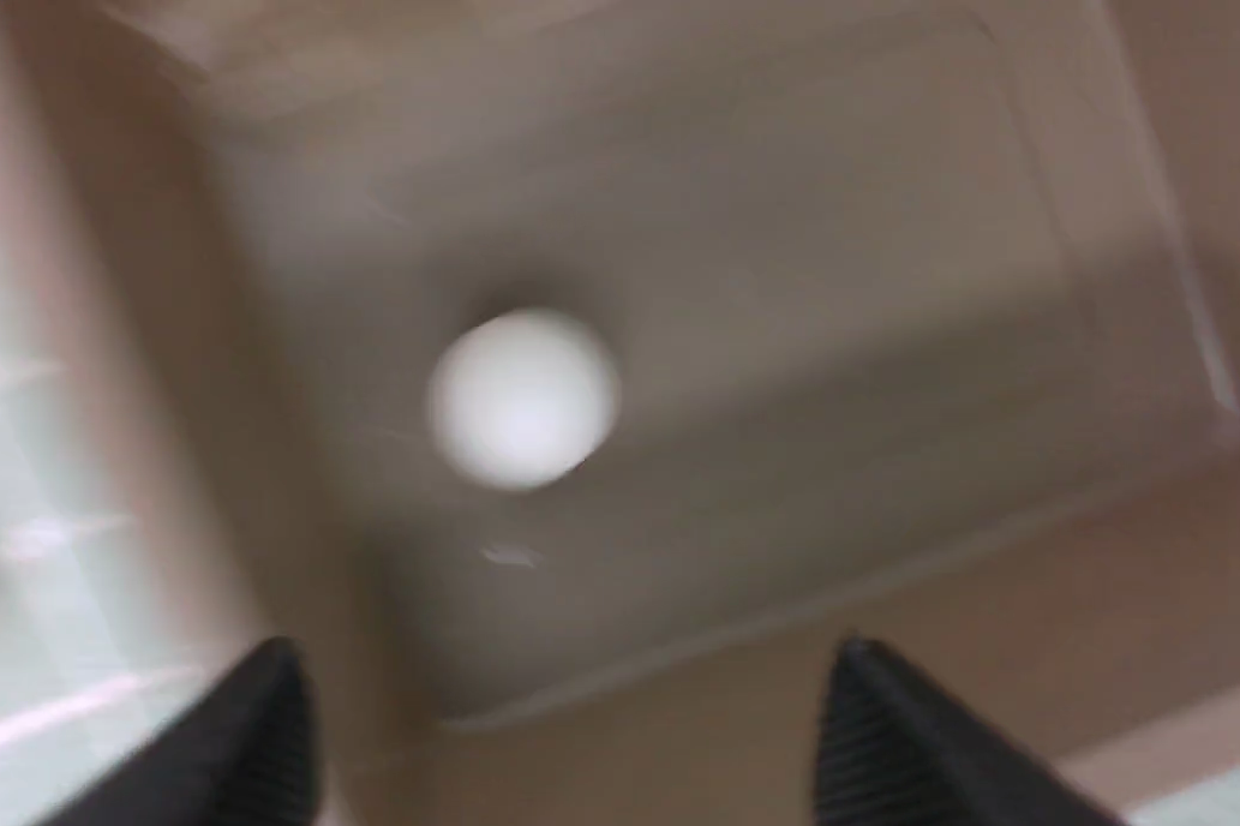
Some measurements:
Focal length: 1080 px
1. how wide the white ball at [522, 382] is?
2 inches.
